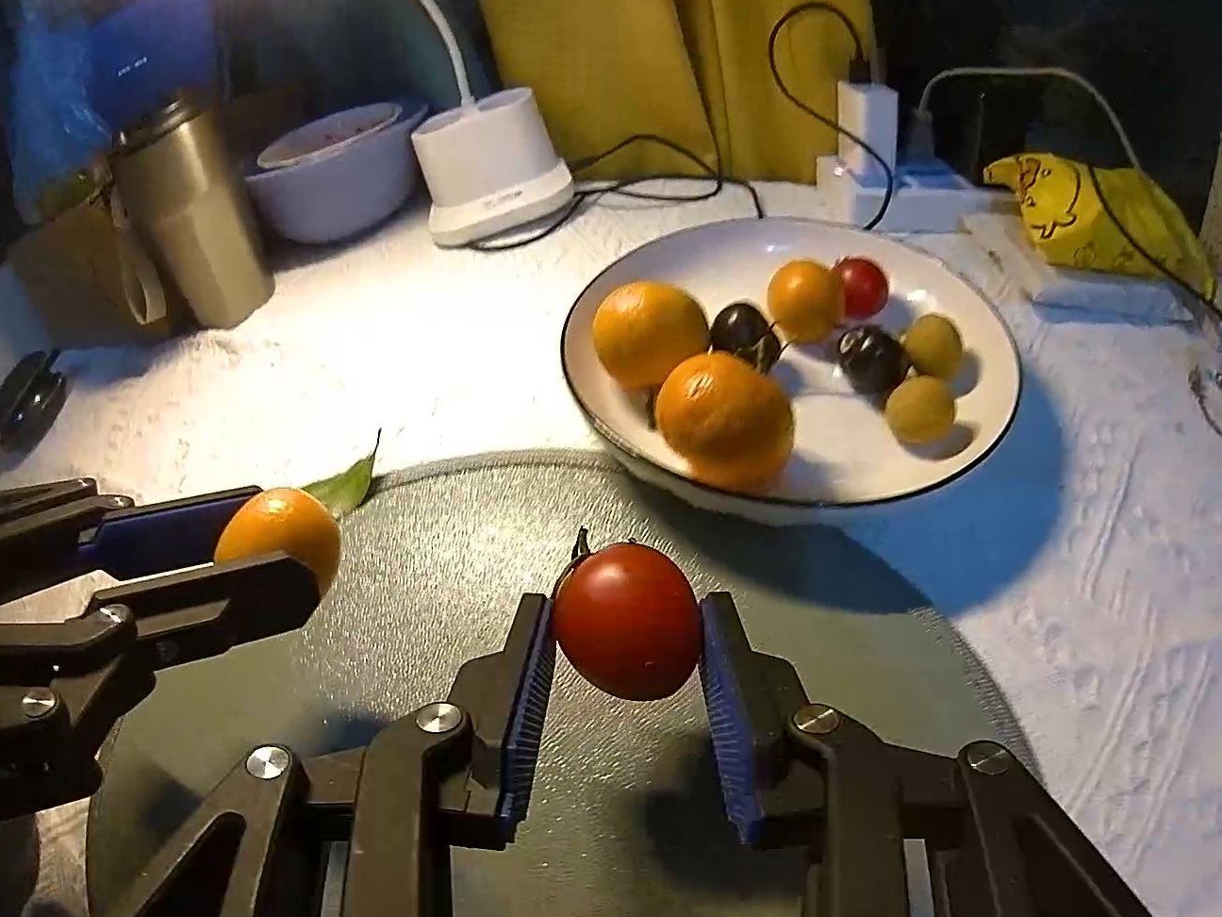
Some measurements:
Q1. If the dark red tomato at pixel (x=623, y=612) were pushed sideways until it fit snugly against the green leaf at pixel (x=340, y=492), which way would it travel in the photo, left or right?
A1. Left.

Q2. Which side of the green leaf at pixel (x=340, y=492) needs a block so the dark red tomato at pixel (x=623, y=612) can't slide sideways into it, right or left, from the camera's view?
A2. Right.

